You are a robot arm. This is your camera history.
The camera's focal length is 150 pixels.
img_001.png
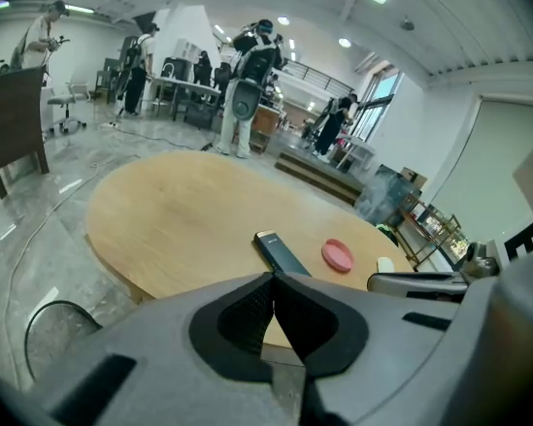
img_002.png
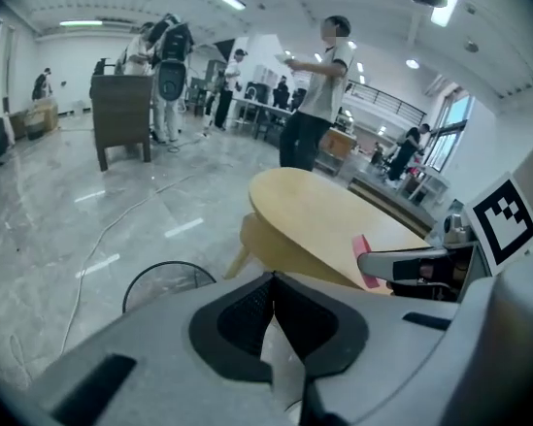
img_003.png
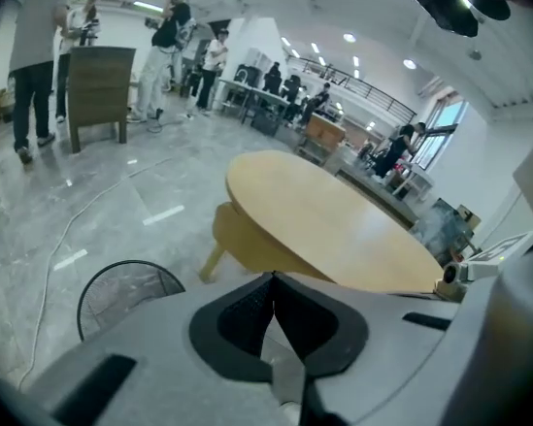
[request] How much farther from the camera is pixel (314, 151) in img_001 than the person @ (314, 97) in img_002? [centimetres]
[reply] 211
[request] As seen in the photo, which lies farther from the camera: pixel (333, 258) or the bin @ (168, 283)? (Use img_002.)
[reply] bin @ (168, 283)
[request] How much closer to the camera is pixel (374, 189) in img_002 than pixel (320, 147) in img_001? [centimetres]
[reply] 78
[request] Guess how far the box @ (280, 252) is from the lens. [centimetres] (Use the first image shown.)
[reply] 25
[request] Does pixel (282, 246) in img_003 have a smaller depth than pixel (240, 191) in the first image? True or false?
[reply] true
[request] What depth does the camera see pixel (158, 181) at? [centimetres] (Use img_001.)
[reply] 29
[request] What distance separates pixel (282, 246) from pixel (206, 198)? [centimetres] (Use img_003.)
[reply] 76
